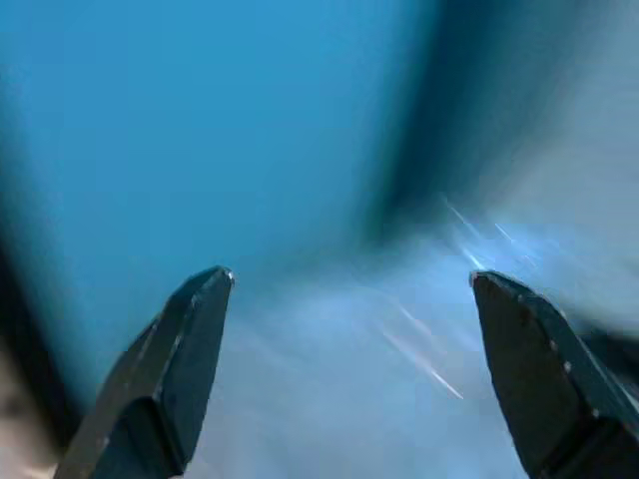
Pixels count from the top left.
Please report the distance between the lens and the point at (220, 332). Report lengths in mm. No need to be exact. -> 100
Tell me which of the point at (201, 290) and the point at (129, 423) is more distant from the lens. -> point at (201, 290)
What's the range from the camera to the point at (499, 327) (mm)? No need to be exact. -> 95
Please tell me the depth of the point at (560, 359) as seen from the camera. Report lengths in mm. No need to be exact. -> 73
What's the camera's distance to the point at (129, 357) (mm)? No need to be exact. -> 73
